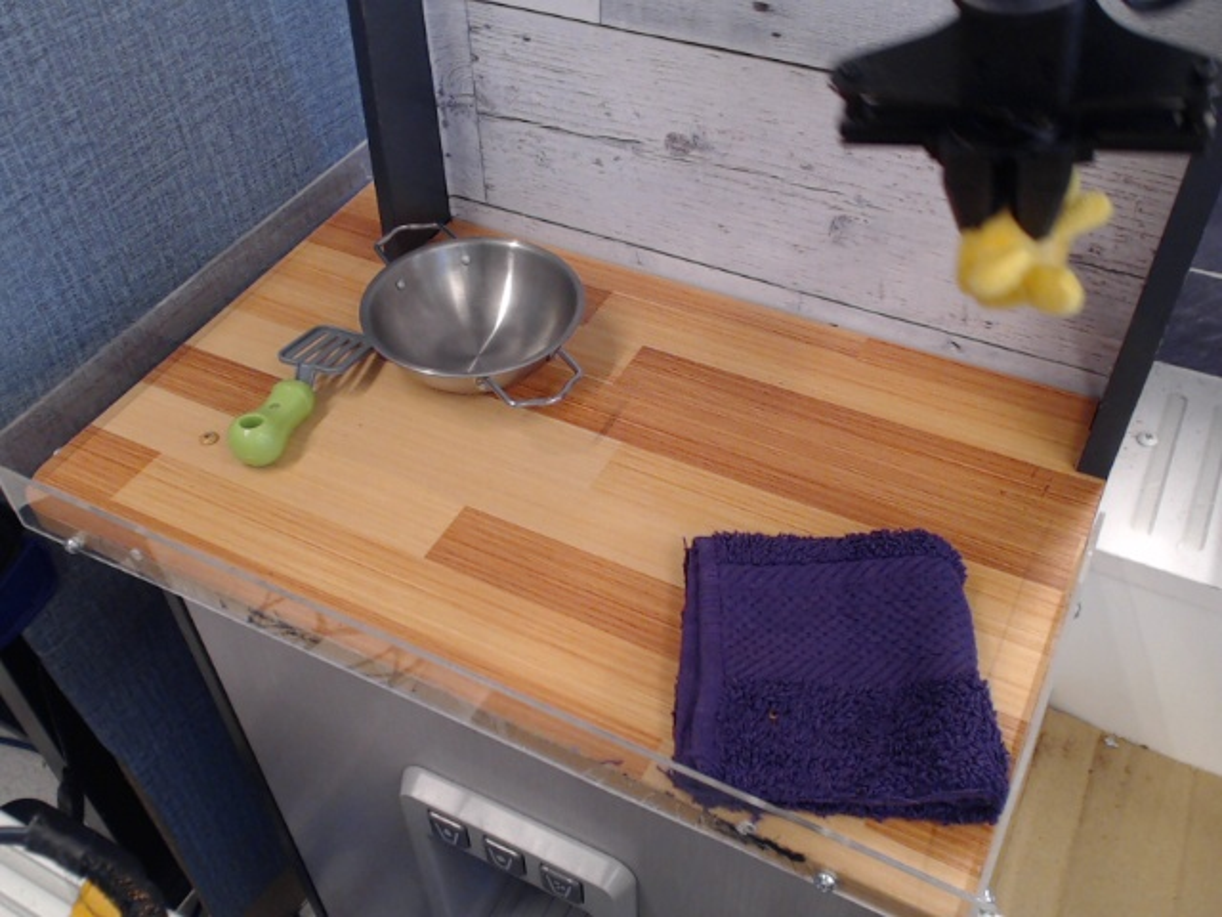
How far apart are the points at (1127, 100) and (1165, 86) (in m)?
0.01
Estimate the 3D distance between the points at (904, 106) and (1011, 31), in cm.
5.8
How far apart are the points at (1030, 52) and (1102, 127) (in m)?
0.04
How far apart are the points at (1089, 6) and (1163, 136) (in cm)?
4.2
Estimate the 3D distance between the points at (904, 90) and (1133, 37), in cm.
6.1
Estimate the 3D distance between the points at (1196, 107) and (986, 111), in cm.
5.5
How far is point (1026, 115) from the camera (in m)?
0.32
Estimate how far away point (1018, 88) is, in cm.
31.2
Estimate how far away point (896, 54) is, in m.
0.34
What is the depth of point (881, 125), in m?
0.35
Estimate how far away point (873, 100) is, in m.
0.35
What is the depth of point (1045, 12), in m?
0.28
